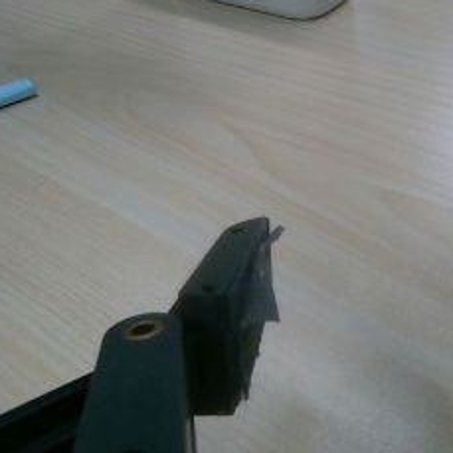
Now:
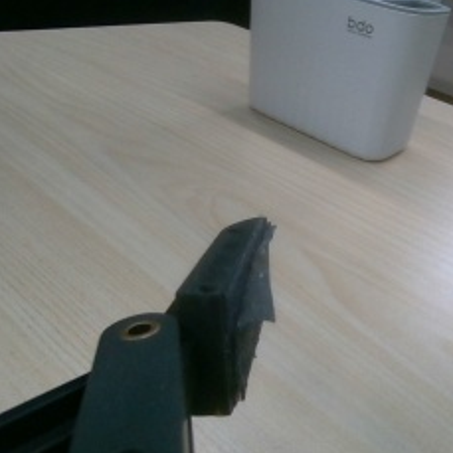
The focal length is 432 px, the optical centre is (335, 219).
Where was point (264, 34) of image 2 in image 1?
out of view
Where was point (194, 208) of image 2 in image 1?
[109, 108]
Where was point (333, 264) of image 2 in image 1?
[262, 135]
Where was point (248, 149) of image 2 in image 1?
[168, 34]
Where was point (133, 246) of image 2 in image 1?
[43, 158]
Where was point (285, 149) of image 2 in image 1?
[211, 26]
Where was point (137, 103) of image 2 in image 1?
[42, 11]
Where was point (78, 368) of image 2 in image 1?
out of view
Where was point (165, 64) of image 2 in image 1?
out of view
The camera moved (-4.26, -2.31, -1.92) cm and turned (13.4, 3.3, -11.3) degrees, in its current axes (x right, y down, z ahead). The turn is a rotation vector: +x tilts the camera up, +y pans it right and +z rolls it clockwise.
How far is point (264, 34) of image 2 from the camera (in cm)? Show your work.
In image 1: out of view, so can't triangulate
Estimated depth: about 33.4 cm
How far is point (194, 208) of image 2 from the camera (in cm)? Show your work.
In image 1: (109, 108)
Lens distortion: small
Corrected for the turn = (109, 108) rotated by (-13.4, -3.3, 11.3) degrees = (103, 166)
Shift in x = 103 - 194 = -91 px
Pixels from centre = 103 - 335 = -232 px
Depth = (focal length * move right - pixels from centre * move ahead) / shift = (432 * (-4.26) - (-232) * (-1.92)) / (-91) = (-1840.32 - 445.44) / (-91) = -2285.76 / (-91) = 25.1 cm
